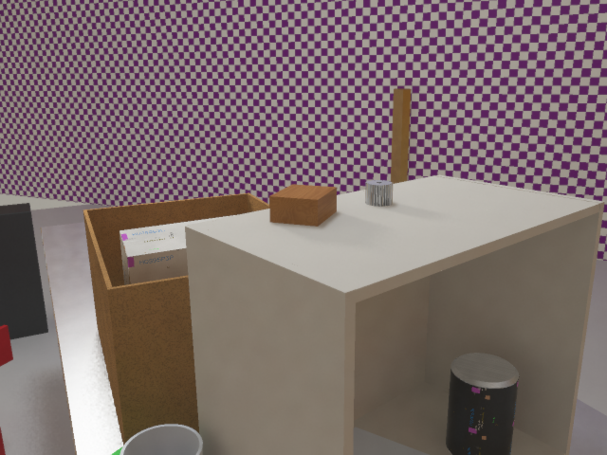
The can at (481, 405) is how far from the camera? Approx. 60.6 cm
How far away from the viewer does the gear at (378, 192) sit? Approx. 56.6 cm
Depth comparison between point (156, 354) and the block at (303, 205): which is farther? Point (156, 354)
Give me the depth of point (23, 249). Approx. 237.2 cm
